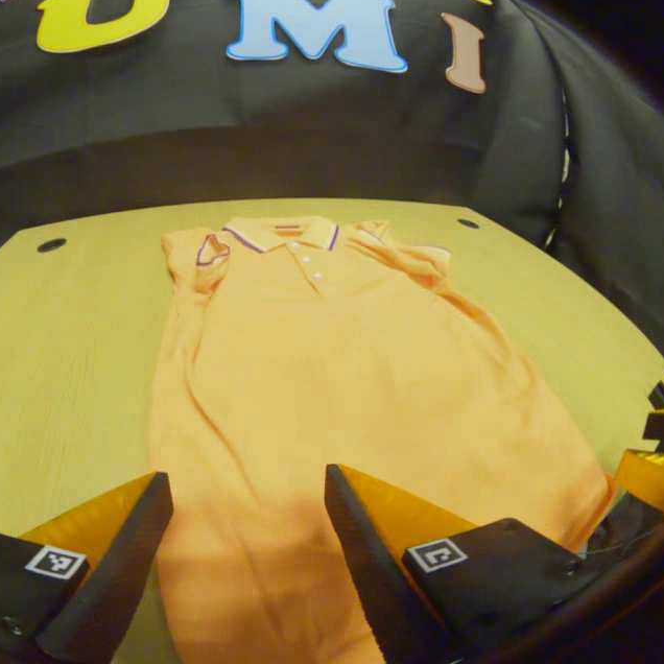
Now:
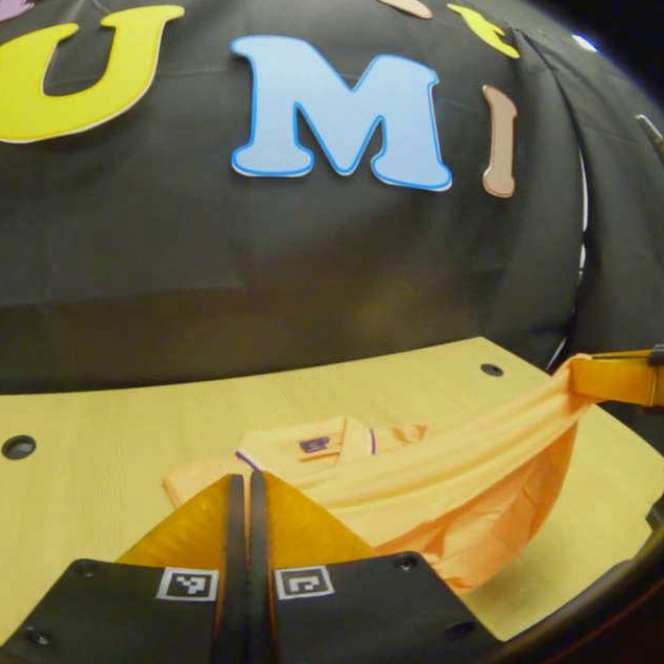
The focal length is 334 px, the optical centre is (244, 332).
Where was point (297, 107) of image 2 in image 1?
[274, 19]
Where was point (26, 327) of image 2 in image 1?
[69, 169]
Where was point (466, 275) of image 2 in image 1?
[438, 144]
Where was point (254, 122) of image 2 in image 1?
[242, 29]
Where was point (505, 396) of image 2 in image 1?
[474, 238]
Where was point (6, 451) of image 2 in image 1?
[40, 248]
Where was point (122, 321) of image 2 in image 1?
[144, 157]
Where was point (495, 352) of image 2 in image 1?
[475, 216]
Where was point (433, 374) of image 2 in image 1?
[406, 214]
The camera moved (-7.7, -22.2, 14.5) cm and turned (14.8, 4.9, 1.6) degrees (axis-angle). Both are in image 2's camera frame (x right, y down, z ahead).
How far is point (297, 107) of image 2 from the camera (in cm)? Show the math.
Same point in image 1: (274, 19)
Lens distortion: too large to triangulate
Depth ~ 38.9 cm
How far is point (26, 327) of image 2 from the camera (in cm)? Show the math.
Same point in image 1: (69, 169)
Lens distortion: too large to triangulate
Depth ~ 46.2 cm
